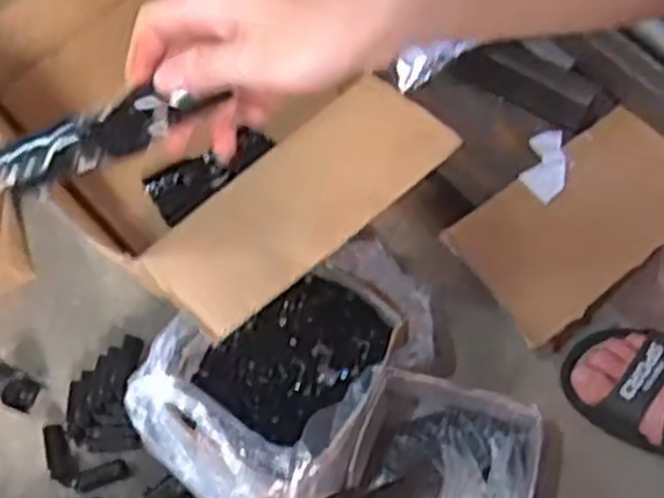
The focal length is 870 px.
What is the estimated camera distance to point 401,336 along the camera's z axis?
74.8cm

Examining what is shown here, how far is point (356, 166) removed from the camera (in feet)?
2.42

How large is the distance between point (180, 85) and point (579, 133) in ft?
1.78

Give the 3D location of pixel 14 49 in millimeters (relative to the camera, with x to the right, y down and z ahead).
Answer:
(-328, -208, 946)

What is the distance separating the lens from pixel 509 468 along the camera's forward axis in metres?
0.76

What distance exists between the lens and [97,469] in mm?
818

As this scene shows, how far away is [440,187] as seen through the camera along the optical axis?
0.85 meters

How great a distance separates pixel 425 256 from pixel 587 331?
17.9 centimetres

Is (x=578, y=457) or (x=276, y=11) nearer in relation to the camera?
(x=276, y=11)

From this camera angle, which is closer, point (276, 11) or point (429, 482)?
point (276, 11)

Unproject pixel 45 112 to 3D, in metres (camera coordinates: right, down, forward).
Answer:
(-0.312, -0.150, 0.993)

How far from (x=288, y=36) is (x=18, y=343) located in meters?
0.58

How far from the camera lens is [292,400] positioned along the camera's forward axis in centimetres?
81.7

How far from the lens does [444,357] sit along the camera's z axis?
0.83m

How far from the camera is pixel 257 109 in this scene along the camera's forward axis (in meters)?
0.49

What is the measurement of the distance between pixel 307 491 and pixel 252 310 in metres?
0.16

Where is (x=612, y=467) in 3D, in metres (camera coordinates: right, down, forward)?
(0.263, 0.205, 0.788)

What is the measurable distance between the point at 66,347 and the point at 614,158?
0.59 metres

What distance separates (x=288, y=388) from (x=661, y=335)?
1.170 ft

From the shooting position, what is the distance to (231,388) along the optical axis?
809 millimetres
